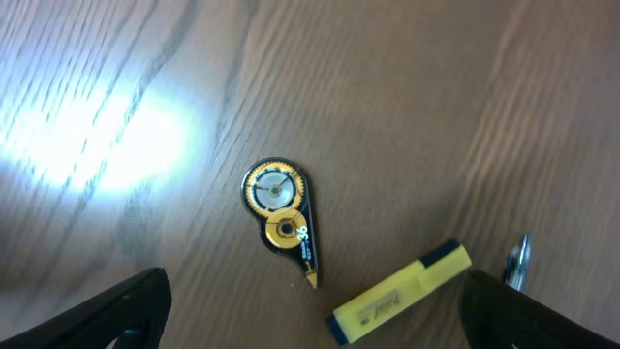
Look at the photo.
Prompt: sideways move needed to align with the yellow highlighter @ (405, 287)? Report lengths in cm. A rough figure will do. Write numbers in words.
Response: seven centimetres right

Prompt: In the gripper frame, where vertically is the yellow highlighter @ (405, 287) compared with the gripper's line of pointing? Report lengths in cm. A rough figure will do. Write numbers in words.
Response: ten centimetres down

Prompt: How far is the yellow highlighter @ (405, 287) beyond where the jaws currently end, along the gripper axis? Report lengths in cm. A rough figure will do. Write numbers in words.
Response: ten centimetres

